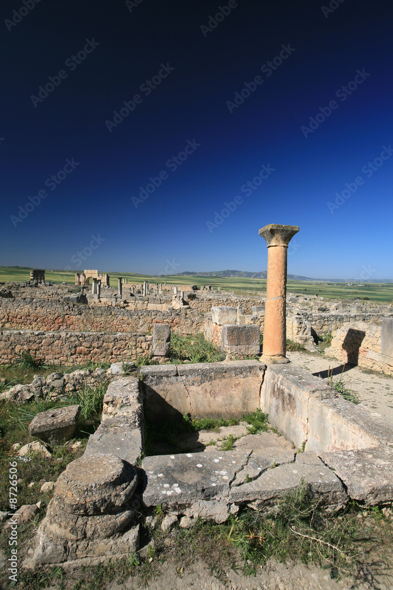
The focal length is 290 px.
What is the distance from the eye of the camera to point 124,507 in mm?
2281

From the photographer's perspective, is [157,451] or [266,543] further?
[157,451]

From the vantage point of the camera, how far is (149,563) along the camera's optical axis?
7.04 ft

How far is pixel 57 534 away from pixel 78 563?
25 centimetres

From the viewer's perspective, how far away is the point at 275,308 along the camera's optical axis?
6137mm

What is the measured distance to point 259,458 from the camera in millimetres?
2910

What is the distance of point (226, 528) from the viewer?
2.37 meters

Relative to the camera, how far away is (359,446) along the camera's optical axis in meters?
3.29

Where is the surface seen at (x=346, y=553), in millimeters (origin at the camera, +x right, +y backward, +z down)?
(1155, -2203, 1994)

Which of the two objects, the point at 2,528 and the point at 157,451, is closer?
the point at 2,528

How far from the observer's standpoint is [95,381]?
19.4ft

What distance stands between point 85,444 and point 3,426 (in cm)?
160

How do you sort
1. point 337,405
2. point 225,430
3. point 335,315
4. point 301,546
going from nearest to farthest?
1. point 301,546
2. point 337,405
3. point 225,430
4. point 335,315

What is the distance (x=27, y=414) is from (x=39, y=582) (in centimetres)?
345

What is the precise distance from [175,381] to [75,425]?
5.79 ft

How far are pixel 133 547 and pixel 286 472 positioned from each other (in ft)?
4.66

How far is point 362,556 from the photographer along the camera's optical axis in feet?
7.25

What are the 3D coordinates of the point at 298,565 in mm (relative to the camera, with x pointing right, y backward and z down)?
(771, -2158, 2043)

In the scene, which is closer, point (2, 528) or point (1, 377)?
point (2, 528)

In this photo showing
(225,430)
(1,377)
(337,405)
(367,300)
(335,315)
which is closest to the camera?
(337,405)

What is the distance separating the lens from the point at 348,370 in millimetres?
9352

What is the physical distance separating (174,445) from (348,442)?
2.48 metres

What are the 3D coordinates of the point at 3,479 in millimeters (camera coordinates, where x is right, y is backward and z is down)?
(-2265, -3346, 2165)
